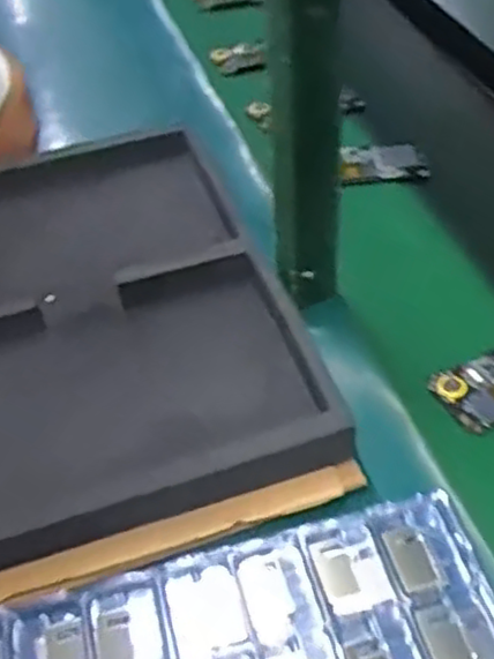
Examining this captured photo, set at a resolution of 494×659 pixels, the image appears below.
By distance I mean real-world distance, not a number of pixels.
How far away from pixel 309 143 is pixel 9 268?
1.009 ft

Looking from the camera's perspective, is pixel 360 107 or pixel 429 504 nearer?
pixel 429 504

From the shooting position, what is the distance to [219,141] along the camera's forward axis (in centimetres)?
79.1

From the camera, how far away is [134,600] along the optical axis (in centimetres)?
49.1

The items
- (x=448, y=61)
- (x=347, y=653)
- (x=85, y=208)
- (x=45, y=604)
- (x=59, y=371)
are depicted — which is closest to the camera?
(x=347, y=653)

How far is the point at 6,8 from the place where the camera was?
1483 millimetres

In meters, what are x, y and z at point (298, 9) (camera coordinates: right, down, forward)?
(0.031, -0.183, 0.505)

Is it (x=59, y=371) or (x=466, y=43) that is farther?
(x=466, y=43)

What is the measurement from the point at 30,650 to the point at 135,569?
0.08 meters

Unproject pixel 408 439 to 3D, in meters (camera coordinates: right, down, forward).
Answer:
(0.113, 0.077, 0.556)

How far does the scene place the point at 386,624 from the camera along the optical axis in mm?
455

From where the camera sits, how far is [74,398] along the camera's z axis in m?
0.64

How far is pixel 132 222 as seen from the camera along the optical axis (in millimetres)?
750

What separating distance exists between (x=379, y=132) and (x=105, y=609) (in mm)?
593

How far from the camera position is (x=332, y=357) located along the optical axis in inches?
23.88

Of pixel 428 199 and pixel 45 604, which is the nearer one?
pixel 45 604

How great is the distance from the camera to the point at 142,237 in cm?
74.5

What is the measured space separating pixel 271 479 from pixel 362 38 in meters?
0.74

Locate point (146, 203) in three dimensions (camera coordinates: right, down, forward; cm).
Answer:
(-8.9, -10.9, 76.0)

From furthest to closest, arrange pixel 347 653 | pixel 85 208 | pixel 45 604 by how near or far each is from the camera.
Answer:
pixel 85 208 → pixel 45 604 → pixel 347 653

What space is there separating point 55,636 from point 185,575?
8.6 centimetres

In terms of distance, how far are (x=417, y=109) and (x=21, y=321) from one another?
512 millimetres

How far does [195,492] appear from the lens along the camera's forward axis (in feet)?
1.72
